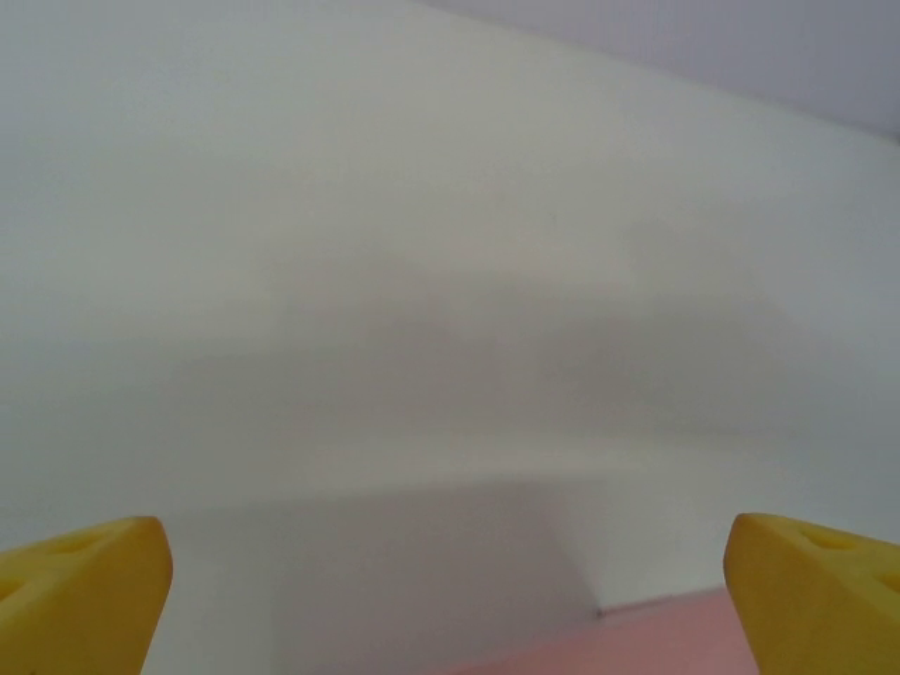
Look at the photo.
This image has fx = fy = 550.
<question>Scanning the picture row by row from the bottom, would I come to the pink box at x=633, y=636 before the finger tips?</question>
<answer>yes</answer>
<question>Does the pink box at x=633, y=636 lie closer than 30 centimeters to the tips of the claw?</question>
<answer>yes</answer>
